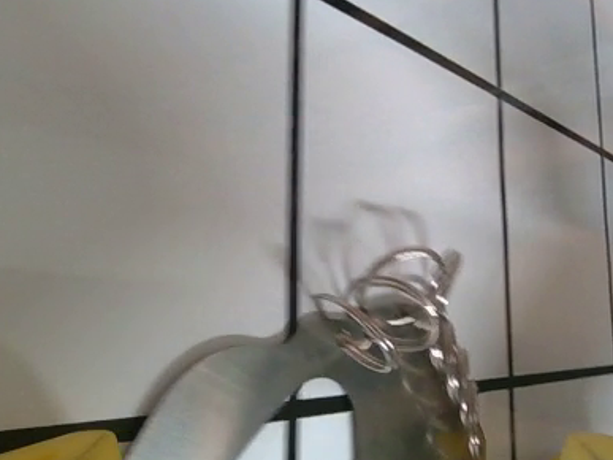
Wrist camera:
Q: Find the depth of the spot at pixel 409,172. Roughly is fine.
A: 18 cm
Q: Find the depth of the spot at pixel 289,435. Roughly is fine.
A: 13 cm
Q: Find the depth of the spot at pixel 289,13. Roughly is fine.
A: 15 cm
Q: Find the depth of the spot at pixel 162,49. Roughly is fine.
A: 12 cm
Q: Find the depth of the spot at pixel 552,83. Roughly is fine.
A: 26 cm
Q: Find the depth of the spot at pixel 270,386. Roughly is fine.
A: 13 cm
